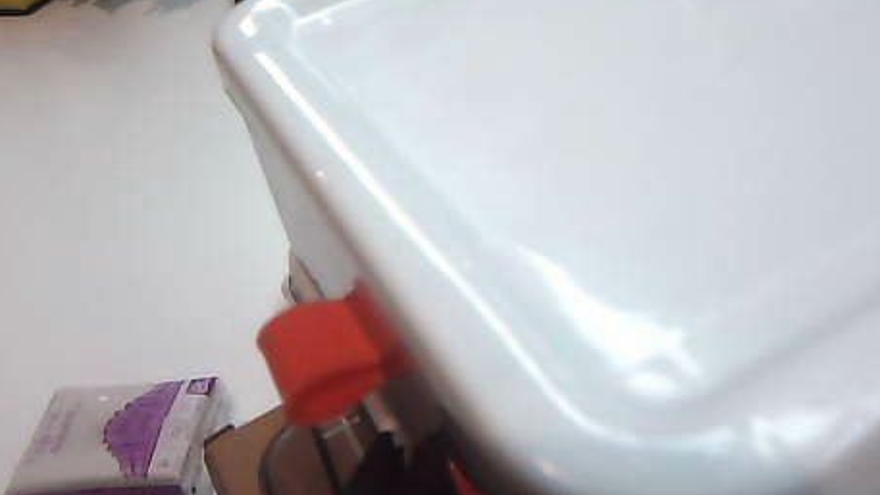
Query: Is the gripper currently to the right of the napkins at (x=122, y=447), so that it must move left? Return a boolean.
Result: true
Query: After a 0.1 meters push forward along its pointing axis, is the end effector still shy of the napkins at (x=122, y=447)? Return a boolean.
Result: true
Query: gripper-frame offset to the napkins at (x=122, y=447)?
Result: 0.142 meters to the left, 0.210 meters down, 0.168 meters forward
